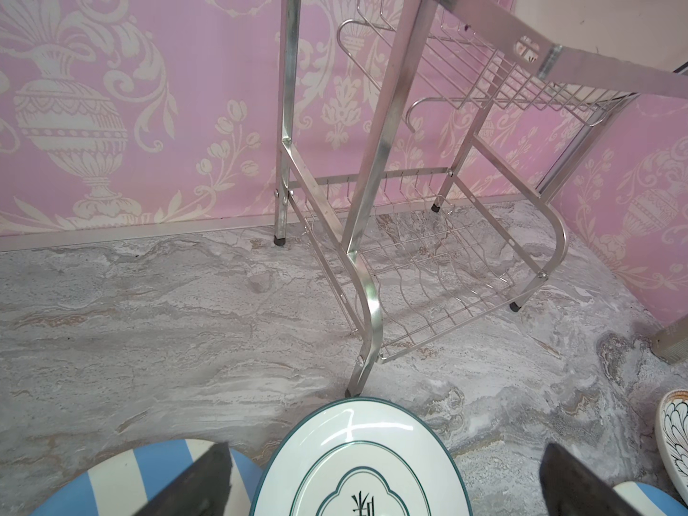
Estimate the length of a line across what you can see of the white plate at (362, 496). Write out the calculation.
Real size ≈ 19.3 cm
Edges: (260, 483), (462, 483)
Apparent size = 462 - 260 = 202 px
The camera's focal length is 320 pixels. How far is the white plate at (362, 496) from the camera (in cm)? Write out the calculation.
Distance = focal length * real size / apparent size = 320 * 19.3 / 202 = 30.6 cm
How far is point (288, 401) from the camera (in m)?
0.335
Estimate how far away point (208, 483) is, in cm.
8.1
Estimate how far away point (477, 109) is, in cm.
54.2
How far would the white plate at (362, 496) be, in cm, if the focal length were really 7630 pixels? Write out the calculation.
Distance = focal length * real size / apparent size = 7630 * 19.3 / 202 = 729.0 cm
